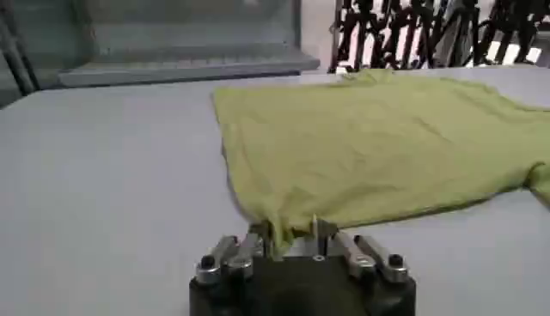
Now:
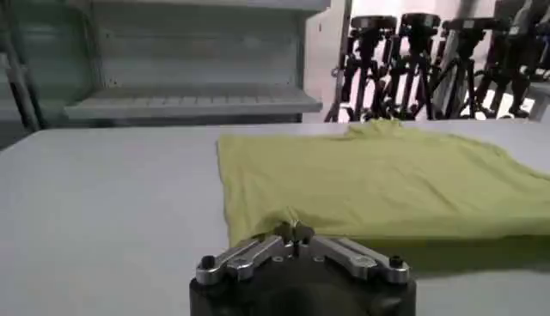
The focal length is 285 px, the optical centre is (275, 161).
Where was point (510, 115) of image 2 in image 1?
[513, 65]
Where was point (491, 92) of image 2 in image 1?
[496, 43]
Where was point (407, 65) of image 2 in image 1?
[408, 17]
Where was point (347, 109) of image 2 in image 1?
[346, 67]
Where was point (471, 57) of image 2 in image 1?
[476, 6]
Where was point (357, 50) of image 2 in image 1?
[356, 3]
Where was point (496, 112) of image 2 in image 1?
[500, 64]
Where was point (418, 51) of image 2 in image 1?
[419, 2]
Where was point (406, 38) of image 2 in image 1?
out of view
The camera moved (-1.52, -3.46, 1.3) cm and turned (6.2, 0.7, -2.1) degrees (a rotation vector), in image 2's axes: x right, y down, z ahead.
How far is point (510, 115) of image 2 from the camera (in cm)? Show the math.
In image 1: (513, 65)
Lens distortion: small
With the camera's turn undone = (513, 65) rotated by (-6.2, -0.7, 2.1) degrees = (503, 107)
Parallax in y = 107 - 115 = -8 px, too small to triangulate
Estimated depth ≈ 139.2 cm
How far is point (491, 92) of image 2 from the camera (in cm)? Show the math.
In image 1: (496, 43)
Lens distortion: small
With the camera's turn undone = (496, 43) rotated by (-6.2, -0.7, 2.1) degrees = (486, 86)
Parallax in y = 86 - 92 = -6 px, too small to triangulate
Estimated depth ≈ 148.9 cm
